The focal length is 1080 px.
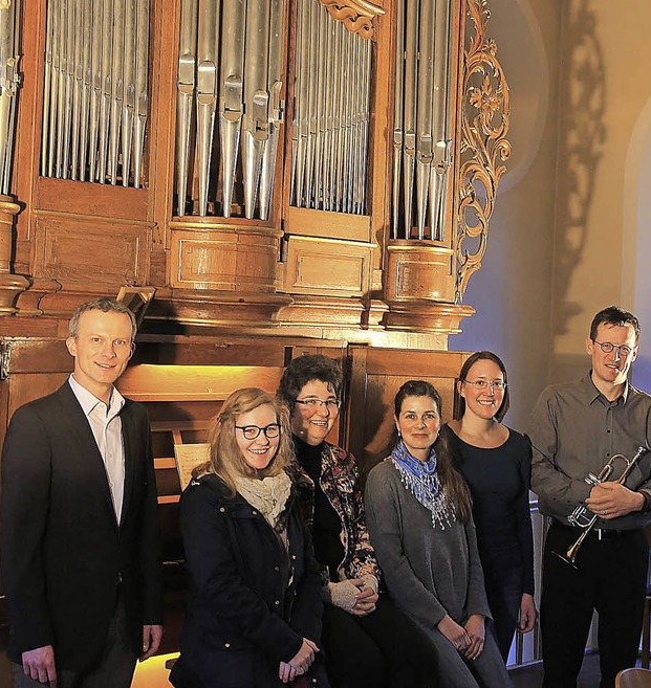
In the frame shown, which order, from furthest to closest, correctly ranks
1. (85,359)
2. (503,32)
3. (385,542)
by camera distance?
(503,32)
(385,542)
(85,359)

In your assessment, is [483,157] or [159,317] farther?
[483,157]

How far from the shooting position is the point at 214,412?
4.69 metres

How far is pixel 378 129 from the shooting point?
5.32 m

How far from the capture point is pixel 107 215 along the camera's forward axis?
15.0 feet

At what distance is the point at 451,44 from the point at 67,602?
3.47 m

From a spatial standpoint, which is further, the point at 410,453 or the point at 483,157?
the point at 483,157

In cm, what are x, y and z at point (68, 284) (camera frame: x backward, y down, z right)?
(-449, -25, -107)

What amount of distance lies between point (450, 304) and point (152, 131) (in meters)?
1.79

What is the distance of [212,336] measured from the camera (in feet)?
16.1

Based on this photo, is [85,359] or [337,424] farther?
[337,424]

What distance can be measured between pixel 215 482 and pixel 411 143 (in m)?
2.42

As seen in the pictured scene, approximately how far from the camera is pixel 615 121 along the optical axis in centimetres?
671

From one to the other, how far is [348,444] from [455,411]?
1.92 feet

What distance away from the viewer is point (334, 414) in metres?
4.26

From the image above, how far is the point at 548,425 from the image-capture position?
188 inches

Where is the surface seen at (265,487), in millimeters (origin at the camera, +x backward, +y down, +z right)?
(-3700, 493, -205)

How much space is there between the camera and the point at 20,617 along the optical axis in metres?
3.33

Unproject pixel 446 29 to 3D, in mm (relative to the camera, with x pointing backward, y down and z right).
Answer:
(-5480, -1597, 612)

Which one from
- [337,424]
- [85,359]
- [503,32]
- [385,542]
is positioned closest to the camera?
[85,359]

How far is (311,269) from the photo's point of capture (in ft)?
16.9

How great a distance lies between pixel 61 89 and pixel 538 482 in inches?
102

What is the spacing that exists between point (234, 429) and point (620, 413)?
1906mm
